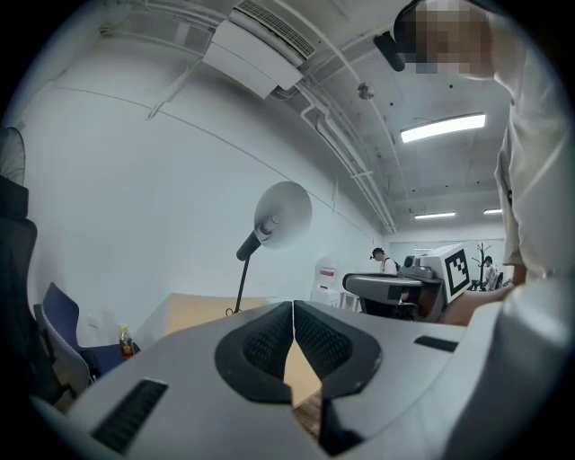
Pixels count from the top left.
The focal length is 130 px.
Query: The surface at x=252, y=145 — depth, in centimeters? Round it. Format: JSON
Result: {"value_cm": 130}
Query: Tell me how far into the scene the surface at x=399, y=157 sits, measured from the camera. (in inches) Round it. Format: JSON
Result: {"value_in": 95}
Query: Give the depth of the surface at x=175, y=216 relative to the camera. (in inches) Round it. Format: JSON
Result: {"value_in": 33}
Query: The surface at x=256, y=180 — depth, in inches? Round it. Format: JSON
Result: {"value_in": 52}
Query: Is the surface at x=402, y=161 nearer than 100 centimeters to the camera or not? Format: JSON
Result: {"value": false}
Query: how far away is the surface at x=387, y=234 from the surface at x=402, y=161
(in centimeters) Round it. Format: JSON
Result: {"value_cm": 299}
